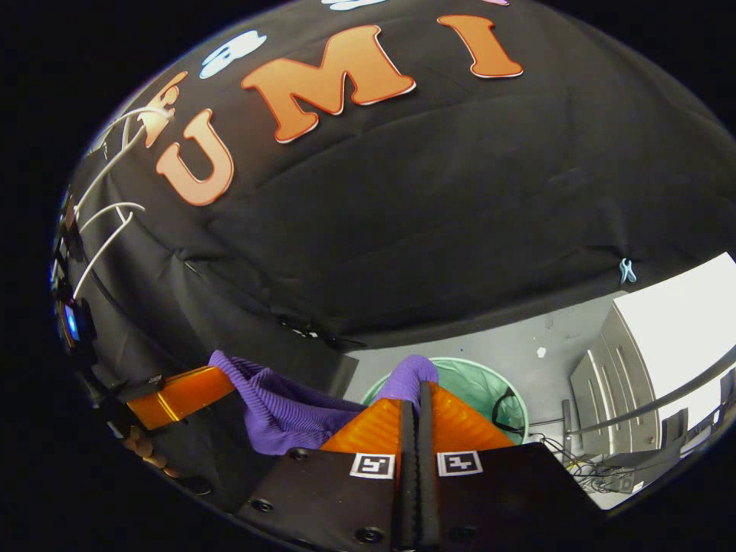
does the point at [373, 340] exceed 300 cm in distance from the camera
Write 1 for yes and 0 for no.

0

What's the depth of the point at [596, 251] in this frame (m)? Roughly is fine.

0.70 m

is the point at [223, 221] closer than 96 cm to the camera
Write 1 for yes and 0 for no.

1

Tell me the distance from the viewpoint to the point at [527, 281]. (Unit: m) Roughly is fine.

0.88 m

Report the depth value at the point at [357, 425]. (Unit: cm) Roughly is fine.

9 cm

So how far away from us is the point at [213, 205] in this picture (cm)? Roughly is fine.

65 cm

